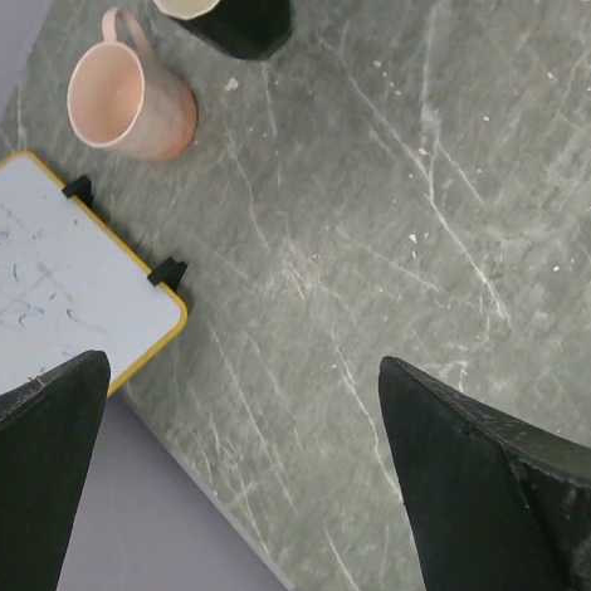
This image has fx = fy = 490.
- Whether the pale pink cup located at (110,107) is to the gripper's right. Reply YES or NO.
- NO
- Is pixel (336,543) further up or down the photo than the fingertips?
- down
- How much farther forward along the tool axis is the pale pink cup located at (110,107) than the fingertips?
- roughly 0.363 m
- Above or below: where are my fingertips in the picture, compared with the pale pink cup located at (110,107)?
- below
